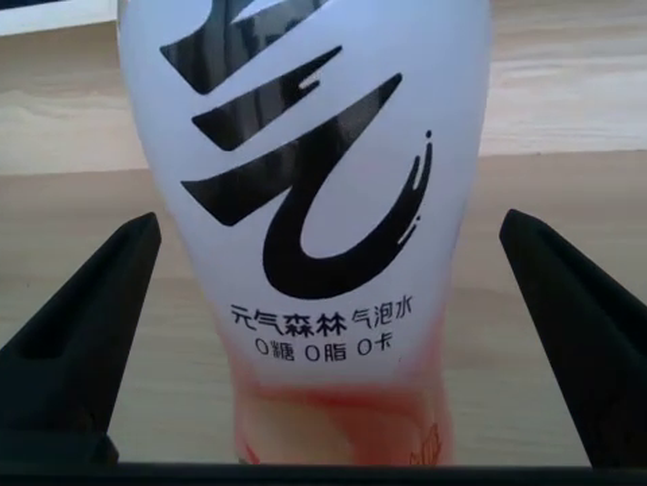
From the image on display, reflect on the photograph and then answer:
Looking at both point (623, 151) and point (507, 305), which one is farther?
point (623, 151)

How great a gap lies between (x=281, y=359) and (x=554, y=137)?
39.7 centimetres

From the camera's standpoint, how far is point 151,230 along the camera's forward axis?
0.360ft

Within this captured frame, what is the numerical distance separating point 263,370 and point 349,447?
2.7cm

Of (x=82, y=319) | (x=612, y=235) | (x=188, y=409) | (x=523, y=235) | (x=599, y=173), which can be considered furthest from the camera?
(x=599, y=173)

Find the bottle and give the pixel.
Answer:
[310,203]

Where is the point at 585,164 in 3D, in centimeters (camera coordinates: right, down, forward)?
(21.9, -6.6, 38.0)

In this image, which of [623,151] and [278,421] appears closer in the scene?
[278,421]

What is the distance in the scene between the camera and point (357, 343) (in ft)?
0.27

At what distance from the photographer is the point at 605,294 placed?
9.0 centimetres

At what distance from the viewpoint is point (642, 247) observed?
0.27 meters

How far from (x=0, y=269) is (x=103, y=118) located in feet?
0.69

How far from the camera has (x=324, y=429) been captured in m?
0.09

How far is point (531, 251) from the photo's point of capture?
0.11 meters

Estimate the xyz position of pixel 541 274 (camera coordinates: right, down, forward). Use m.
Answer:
(0.050, 0.007, 0.103)

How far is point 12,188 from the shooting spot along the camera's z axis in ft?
1.57

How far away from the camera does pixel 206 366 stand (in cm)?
21.7

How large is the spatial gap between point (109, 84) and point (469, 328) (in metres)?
0.41
